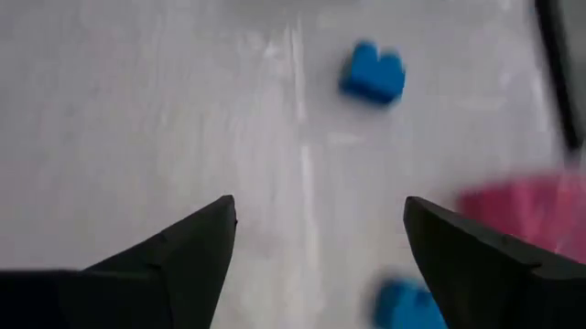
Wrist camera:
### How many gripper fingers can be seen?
Two

### Break down the path from the hand to the blue block located at x=373, y=73 into its three gripper-frame parts.
Right 3.0 inches; up 1.4 inches; forward 9.3 inches.

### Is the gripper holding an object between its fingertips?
No, there is nothing gripped between the fingertips.

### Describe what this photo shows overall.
A blurry view looks down on a pale grey surface with a few brightly coloured objects on it, some blue and one pink. Two dark gripper fingers reach in from the bottom of the frame. A dark strip runs along the upper right edge.

